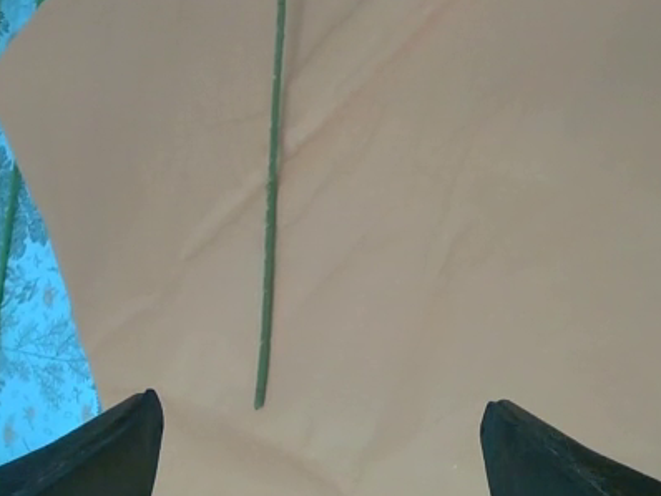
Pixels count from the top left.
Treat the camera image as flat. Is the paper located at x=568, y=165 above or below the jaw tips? above
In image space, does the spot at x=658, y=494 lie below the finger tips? yes
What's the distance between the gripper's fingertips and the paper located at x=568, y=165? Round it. approximately 0.20 meters
